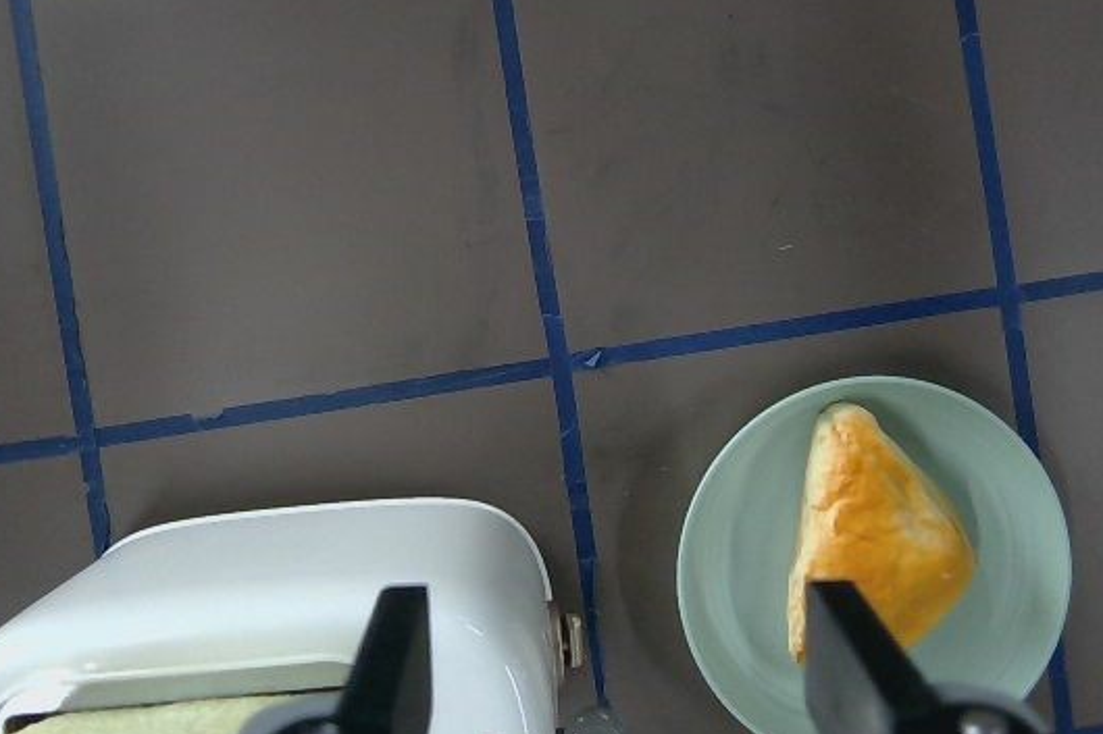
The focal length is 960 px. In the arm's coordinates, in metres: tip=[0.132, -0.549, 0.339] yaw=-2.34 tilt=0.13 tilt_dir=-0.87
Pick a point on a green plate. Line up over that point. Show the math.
Green plate: at (993, 643)
Spot straight below the gripper: (561, 419)
Gap right in the picture ≈ 0.222 m
Gap up in the picture ≈ -0.118 m
Picture right, in the arm's axes = (cos(yaw), sin(yaw)) = (cos(-2.34), sin(-2.34)) = (-0.696, -0.718)
Picture up, in the arm's axes = (-sin(yaw), cos(yaw)) = (0.718, -0.696)
Move = gap right × picture right + gap up × picture up = 0.222 × (-0.696, -0.718) + (-0.118) × (0.718, -0.696) = (-0.239, -0.077) m
Target = tip + move = (0.132, -0.549) + (-0.239, -0.077) = (-0.107, -0.626) m
Length of the move = √((-0.239)² + (-0.077)²) = 0.251 m
Lined up already (within 0.02 m)? 0.251 ≥ 0.02, so no
